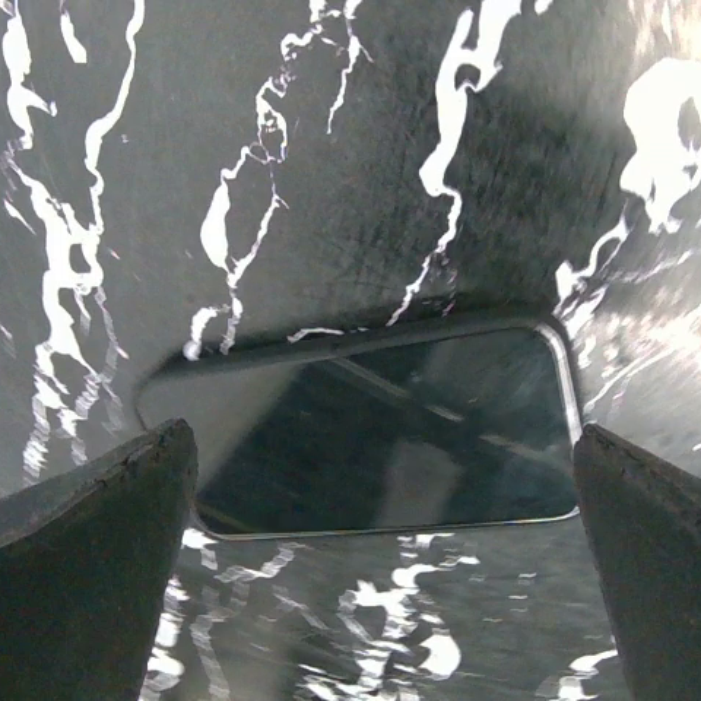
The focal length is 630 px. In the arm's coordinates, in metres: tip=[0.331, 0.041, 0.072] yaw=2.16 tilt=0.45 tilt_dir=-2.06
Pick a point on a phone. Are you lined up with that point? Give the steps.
Phone: pixel (402, 427)
Where the gripper would land: (417, 351)
Offset right in the image ~ -0.004 m
Offset up in the image ~ -0.027 m
Image right, in the arm's axes = (cos(yaw), sin(yaw)) = (cos(2.16), sin(2.16)) = (-0.556, 0.831)
Image up, in the arm's axes = (-sin(yaw), cos(yaw)) = (-0.831, -0.556)
Move = offset right * image right + offset up * image up = -0.004 * (-0.556, 0.831) + (-0.027) * (-0.831, -0.556) = (0.025, 0.012) m
Target = tip + move = (0.331, 0.041) + (0.025, 0.012) = (0.356, 0.053) m
Distance to move = sqrt(0.025**2 + 0.012**2) = 0.028 m
Lined up (within 0.02 m)? 0.028 >= 0.02, so no
